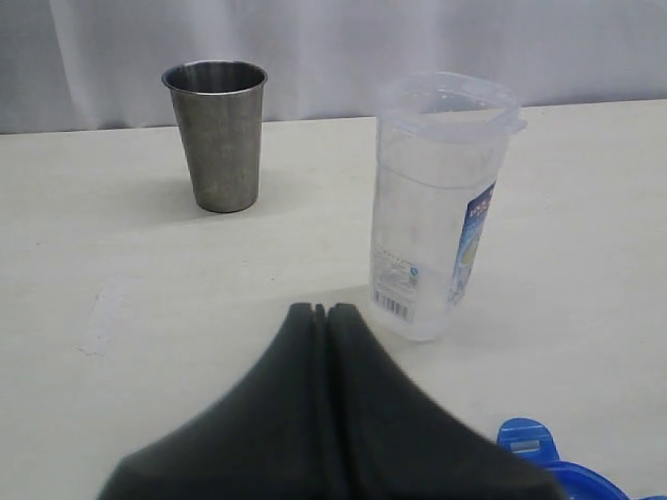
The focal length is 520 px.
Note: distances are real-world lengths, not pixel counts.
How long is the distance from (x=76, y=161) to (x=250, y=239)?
0.26 m

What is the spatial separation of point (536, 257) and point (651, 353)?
0.389 feet

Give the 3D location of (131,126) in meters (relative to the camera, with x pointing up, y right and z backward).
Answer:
(0.156, -0.254, -0.650)

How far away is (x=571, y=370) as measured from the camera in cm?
36.1

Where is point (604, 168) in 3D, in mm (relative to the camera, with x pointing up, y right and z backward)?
(96, 315, -608)

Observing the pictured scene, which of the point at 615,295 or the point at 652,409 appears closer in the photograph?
the point at 652,409

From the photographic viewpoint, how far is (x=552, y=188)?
1.859 ft

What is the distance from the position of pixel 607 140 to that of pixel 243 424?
0.72 meters

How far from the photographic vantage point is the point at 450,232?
318 mm

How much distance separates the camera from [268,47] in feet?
2.04

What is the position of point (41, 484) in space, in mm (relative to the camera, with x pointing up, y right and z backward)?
(-125, -156, -285)

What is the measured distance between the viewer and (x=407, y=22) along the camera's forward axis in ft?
2.12

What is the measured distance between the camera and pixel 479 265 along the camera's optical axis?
45.1cm

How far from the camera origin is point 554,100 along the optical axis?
0.77m

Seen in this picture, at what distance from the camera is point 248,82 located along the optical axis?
1.565 feet

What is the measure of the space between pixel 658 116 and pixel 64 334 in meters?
0.80

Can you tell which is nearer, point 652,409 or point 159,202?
point 652,409

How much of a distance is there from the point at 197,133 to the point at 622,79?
659 millimetres

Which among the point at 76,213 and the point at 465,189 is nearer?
the point at 465,189

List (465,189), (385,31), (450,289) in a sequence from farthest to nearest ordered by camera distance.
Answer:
(385,31), (450,289), (465,189)

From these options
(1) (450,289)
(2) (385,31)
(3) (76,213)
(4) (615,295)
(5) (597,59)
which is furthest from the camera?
(5) (597,59)

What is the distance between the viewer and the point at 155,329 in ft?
1.24

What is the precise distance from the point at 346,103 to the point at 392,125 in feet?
1.43
